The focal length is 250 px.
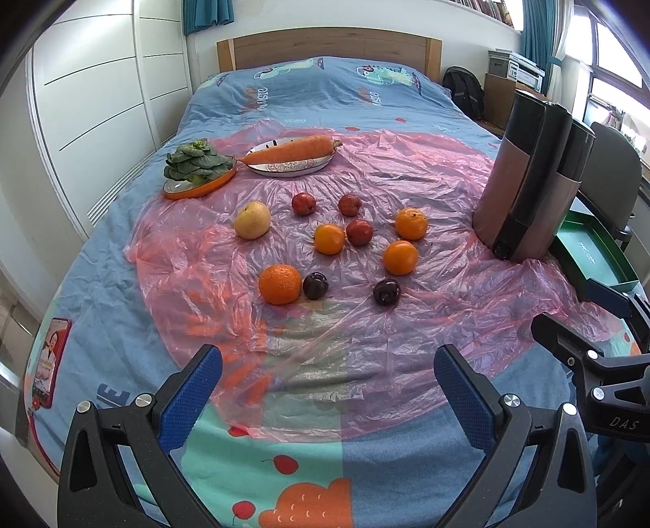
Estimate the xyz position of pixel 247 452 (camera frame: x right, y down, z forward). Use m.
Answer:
(-0.063, 0.143, 0.155)

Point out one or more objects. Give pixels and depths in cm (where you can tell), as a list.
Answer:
- orange dish (201, 189): 40.7 cm
- pink plastic sheet (365, 332): 22.8 cm
- plate (298, 167): 45.0 cm
- chair (617, 171)
- yellow pear (252, 219): 30.6 cm

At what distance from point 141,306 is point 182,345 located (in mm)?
101

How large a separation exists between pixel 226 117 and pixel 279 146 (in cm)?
69.4

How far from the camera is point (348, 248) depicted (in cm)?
30.6

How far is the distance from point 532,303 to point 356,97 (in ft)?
3.626

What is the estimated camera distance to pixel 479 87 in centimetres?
120.6

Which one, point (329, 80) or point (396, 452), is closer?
point (396, 452)

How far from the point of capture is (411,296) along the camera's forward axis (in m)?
0.254

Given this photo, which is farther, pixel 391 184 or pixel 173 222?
pixel 391 184

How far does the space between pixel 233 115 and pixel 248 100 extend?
0.380 feet

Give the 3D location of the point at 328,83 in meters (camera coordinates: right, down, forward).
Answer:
(0.012, -0.870, 0.898)

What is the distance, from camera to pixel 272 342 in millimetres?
225

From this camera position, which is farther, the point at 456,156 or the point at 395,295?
the point at 456,156

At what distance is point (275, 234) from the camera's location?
1.067 feet

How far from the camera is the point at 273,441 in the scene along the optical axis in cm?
16.1

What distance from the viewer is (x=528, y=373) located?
0.593 ft

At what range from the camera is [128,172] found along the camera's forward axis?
835 millimetres
